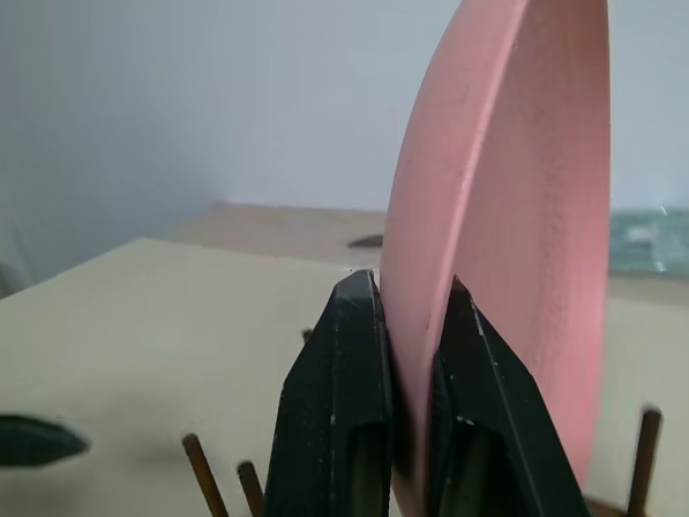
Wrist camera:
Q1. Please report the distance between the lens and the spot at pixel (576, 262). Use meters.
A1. Approx. 0.194 m

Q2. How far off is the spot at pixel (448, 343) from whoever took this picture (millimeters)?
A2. Approx. 65 mm

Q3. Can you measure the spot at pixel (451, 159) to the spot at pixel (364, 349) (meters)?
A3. Approx. 0.029 m

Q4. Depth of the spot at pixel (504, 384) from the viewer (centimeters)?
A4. Approx. 6.1 cm

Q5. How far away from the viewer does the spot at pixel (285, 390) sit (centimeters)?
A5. Approx. 6.2 cm

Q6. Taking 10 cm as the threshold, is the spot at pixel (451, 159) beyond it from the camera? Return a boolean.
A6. False

